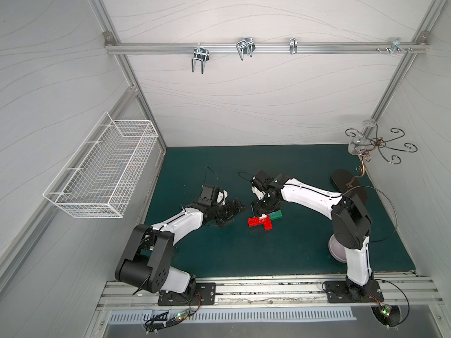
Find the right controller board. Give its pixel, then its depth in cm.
(389, 315), 73.5 cm
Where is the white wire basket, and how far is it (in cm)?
(102, 176), 70.3 cm
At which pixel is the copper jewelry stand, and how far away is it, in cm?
(351, 187), 104.1 cm
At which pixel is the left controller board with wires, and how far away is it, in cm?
(153, 323), 70.9 cm
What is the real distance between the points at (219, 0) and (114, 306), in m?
1.149
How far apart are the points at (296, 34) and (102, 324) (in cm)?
125.8
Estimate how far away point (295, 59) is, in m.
0.882
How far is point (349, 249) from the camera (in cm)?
54.6
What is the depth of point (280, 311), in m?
0.724
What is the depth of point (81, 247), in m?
0.663
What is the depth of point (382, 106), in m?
1.034
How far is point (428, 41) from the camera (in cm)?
79.3
